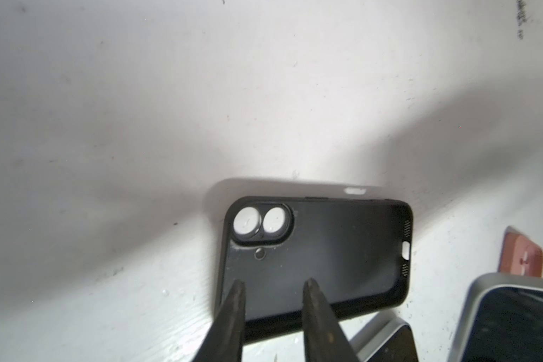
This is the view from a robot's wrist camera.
Right now, the matte black case at x=342, y=243 is 8.4 cm from the gripper tips.
